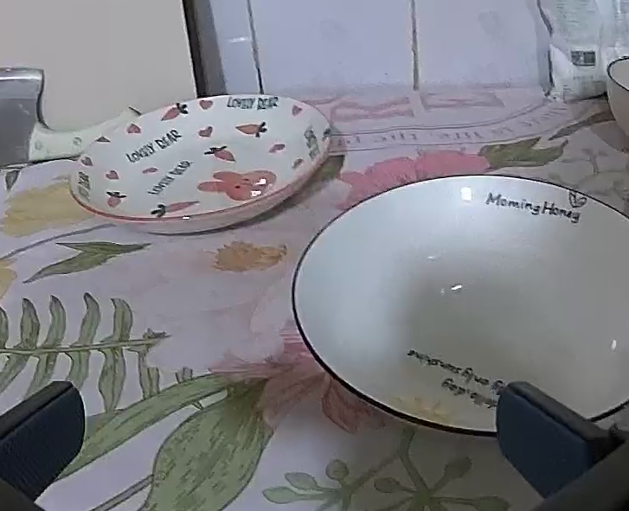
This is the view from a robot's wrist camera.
range to pixel column 332, row 212 ... 0.449 metres
camera-to-pixel column 529, row 48 distance ... 0.591 metres
pixel column 482, row 68 camera range ... 0.605 metres
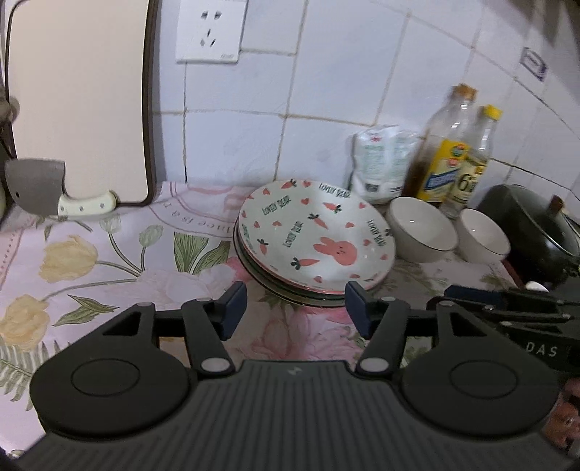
range to the cutting board at column 79, row 98 ... 0.256 metres
camera-to-white bag at column 380, row 163 distance ... 0.422 metres
pixel column 512, row 140 camera range ... 0.472 metres
